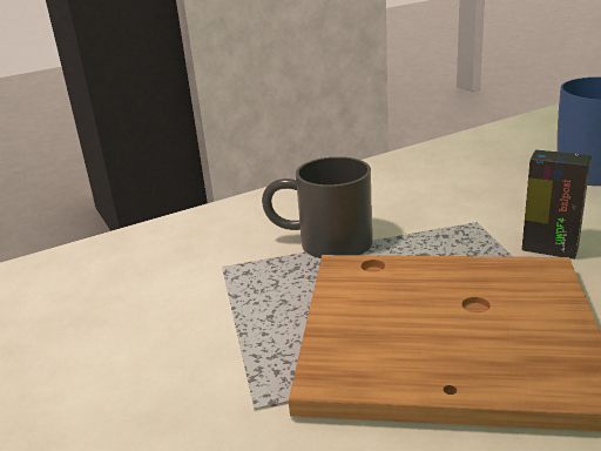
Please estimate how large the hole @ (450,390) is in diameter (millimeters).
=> 9
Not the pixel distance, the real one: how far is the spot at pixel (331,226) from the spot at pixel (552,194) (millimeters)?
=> 198
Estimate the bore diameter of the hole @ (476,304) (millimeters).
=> 22
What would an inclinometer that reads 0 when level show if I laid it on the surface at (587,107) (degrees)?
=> 89
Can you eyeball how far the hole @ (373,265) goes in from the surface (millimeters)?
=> 8
